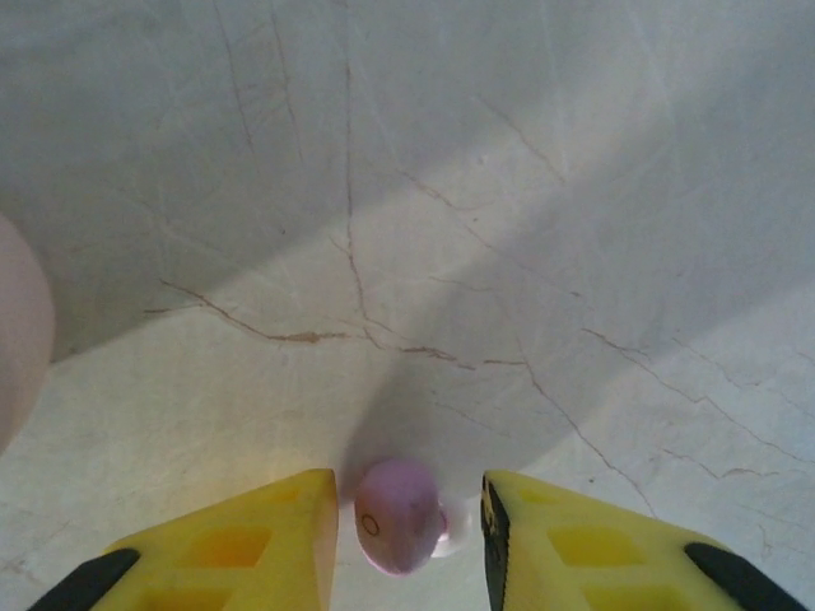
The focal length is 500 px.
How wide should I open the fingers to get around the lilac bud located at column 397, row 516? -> 0.016 meters.
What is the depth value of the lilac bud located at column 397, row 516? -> 0.090 meters.
